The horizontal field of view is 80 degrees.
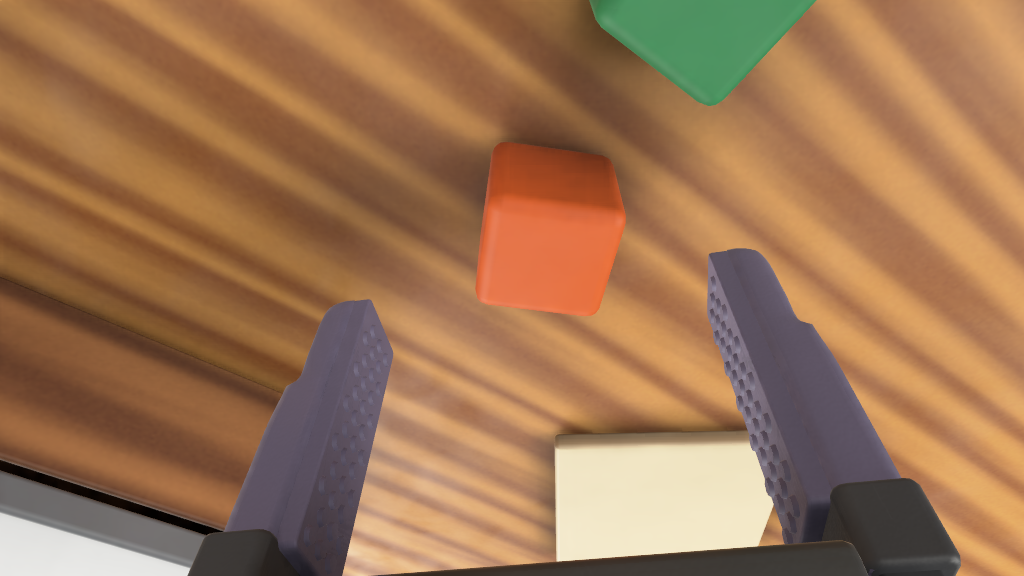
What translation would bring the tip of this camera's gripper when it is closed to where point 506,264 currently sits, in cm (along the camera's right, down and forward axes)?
(-0.7, -1.0, 3.2)

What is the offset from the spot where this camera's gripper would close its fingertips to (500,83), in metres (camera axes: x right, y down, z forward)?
(-0.009, -0.060, 0.038)

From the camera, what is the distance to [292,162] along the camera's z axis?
0.184 meters

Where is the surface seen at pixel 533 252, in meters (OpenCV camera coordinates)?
(0.006, -0.009, 0.160)

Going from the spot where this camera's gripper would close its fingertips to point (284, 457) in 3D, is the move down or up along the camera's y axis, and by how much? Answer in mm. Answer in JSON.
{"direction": "down", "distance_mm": 23}

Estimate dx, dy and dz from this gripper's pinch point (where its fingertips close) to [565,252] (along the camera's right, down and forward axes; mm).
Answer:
(8, -13, 29)

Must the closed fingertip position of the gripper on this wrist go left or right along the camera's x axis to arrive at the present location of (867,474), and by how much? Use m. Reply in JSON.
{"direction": "right", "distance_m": 0.039}

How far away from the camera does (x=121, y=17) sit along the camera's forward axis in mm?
159

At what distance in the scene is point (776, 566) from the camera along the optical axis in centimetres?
6.2

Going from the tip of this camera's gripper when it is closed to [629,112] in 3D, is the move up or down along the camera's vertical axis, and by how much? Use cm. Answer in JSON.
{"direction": "up", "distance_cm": 5.3}

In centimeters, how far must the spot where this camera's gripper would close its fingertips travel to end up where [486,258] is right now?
3.6

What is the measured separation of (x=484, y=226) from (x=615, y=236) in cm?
3.4

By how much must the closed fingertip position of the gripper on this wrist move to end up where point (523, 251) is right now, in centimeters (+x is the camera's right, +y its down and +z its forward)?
(-0.3, -1.3, 2.9)

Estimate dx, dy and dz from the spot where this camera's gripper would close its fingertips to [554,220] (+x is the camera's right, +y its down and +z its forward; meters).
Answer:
(0.005, -0.021, 0.023)

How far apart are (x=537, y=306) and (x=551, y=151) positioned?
0.146 feet

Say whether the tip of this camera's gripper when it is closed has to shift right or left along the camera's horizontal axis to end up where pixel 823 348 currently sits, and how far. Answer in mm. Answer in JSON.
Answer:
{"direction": "right", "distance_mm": 43}

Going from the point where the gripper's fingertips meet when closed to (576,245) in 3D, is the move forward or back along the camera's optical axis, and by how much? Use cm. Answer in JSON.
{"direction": "forward", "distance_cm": 2.8}

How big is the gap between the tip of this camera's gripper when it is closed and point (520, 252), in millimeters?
33

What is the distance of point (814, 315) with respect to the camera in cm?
21.9

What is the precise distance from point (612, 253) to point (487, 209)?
0.114 ft
